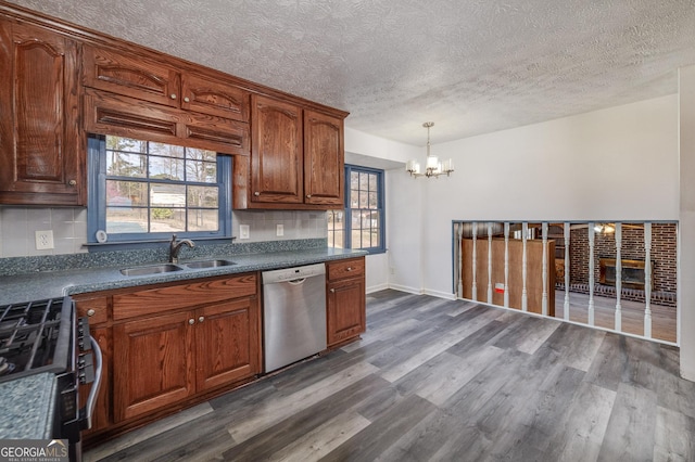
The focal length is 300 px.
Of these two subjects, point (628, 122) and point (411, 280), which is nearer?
point (628, 122)

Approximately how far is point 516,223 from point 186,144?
13.6 ft

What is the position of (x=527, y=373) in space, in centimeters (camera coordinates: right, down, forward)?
(143, 114, 241)

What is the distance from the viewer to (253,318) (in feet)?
7.32

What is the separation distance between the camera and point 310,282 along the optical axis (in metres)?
2.54

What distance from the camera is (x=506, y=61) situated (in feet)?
7.35

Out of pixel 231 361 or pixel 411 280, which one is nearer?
pixel 231 361

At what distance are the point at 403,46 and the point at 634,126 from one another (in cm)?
270

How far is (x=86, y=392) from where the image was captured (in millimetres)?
1543

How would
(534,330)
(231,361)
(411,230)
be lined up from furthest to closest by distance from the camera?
(411,230), (534,330), (231,361)

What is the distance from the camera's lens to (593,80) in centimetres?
256

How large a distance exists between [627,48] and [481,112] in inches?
51.0

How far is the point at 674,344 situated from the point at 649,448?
1877 mm

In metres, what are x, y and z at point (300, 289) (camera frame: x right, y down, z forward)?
(-0.39, 0.48, 2.47)

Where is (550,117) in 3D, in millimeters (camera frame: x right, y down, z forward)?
(2318, -1299, 3451)

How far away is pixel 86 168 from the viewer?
6.12 ft

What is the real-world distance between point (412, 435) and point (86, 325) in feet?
5.85

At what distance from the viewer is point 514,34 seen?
6.28ft

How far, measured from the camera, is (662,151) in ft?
9.42

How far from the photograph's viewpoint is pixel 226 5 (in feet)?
5.35

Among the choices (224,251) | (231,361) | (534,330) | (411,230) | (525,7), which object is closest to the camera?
(525,7)

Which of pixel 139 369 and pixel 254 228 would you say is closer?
pixel 139 369

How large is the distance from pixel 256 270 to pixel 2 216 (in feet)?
4.99
